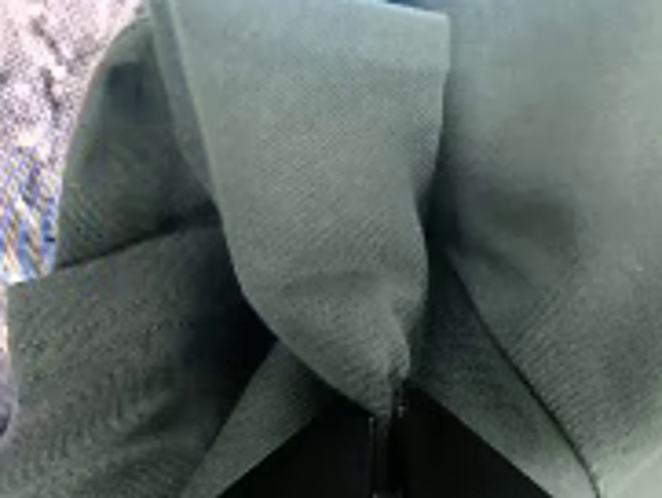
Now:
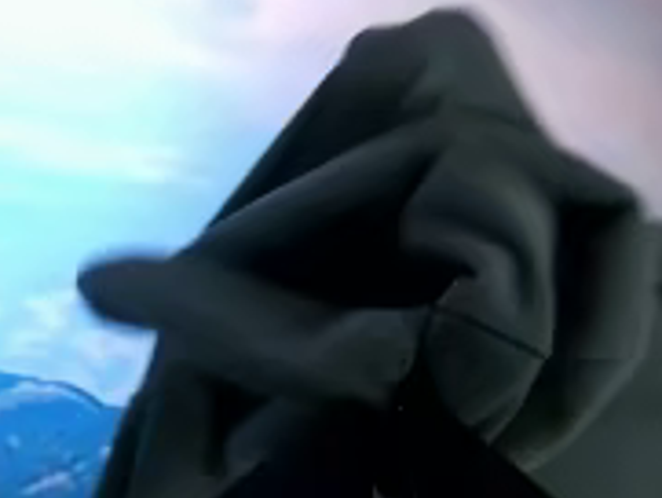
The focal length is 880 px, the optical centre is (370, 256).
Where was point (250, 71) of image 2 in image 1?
out of view
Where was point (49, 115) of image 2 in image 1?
out of view
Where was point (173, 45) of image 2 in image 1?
out of view
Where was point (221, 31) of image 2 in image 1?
out of view
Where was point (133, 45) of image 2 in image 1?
out of view
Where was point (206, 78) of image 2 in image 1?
out of view
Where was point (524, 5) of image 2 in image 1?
out of view
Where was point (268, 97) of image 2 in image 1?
out of view
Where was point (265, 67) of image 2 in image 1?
out of view
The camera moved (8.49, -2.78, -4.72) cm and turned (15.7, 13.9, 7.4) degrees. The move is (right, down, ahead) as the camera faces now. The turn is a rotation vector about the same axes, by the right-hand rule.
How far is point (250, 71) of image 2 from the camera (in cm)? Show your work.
Same point in image 1: out of view, so can't triangulate
Depth ≈ 32.3 cm
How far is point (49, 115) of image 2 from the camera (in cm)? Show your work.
Same point in image 1: out of view, so can't triangulate
Depth ≈ 28.1 cm
